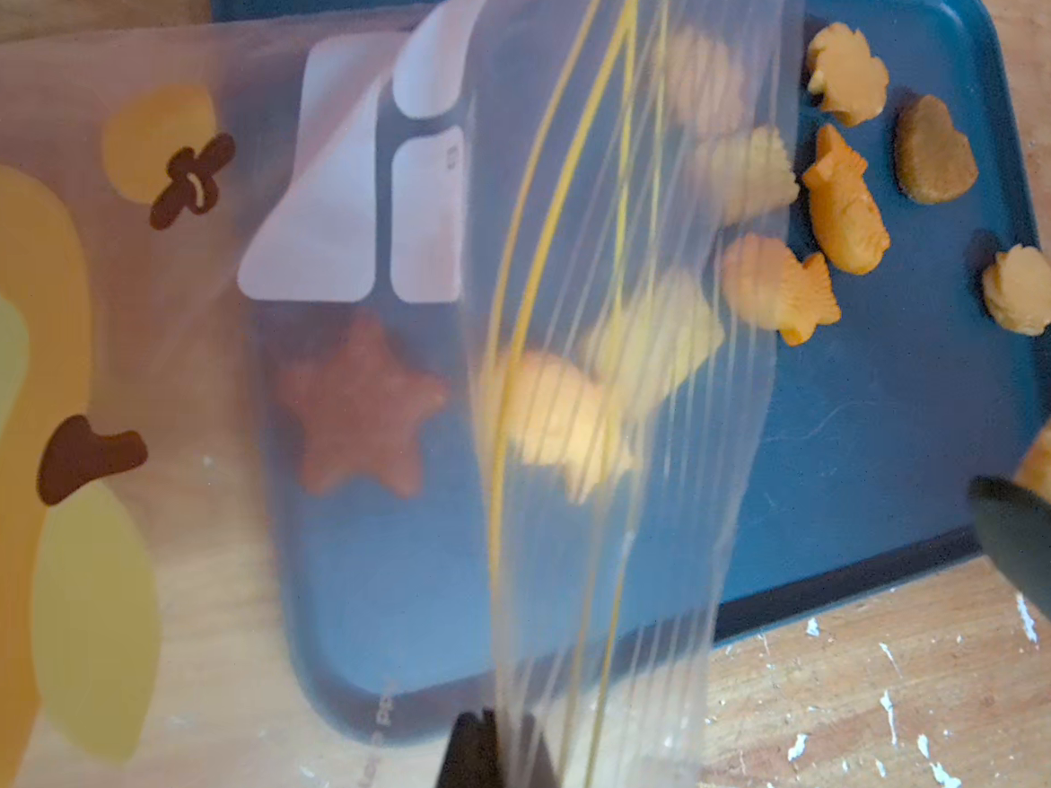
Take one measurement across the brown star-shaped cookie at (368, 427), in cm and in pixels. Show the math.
Actual size ≈ 5.2 cm
Edges: (317, 360), (419, 493)
Size in pixels = √((419 − 317)² + (493 − 360)²) = 168 px
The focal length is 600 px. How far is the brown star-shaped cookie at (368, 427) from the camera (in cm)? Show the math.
Depth = focal length × actual size / size in pixels = 600 × 5.2 / 168 = 18.6 cm
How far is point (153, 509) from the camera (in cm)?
17.5
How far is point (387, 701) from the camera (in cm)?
18.9
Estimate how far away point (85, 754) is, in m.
0.163
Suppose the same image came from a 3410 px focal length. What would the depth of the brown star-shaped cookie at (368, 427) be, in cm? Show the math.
Depth = focal length × actual size / size in pixels = 3410 × 5.2 / 168 = 105.5 cm
